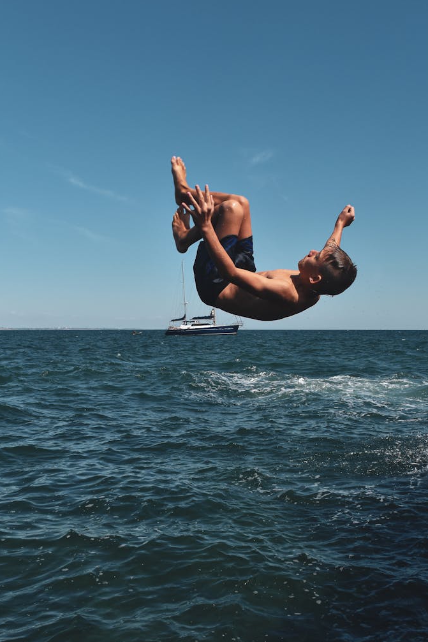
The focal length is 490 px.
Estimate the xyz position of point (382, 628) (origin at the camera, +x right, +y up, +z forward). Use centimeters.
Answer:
(224, -410, 652)

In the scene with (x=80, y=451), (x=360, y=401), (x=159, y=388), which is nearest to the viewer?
(x=80, y=451)

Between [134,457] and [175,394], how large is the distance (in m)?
12.1

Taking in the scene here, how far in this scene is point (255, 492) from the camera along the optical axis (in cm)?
1122

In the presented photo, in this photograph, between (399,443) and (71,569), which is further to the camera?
(399,443)

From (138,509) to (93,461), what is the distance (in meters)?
3.78

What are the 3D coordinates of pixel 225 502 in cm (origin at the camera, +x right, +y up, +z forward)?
(25, -392, 1061)

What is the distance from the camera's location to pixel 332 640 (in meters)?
6.28

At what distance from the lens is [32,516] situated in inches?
383

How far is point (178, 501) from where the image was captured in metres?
10.6

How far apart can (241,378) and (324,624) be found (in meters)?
25.8

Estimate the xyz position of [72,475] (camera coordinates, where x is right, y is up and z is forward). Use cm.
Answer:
(-358, -391, 1235)

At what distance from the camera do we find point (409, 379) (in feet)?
103

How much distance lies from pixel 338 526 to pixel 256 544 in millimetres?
1854

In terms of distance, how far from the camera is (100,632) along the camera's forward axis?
628 centimetres

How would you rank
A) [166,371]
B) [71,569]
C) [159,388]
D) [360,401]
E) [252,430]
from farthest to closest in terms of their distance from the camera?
[166,371] → [159,388] → [360,401] → [252,430] → [71,569]

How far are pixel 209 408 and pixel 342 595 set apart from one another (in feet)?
47.3

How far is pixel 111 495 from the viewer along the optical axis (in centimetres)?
1093

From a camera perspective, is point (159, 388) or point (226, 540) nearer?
point (226, 540)

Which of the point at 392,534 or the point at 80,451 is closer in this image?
the point at 392,534

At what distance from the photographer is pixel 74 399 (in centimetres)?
2426

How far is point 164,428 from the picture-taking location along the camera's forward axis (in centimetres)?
1786

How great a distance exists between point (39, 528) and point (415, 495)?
8.07 meters
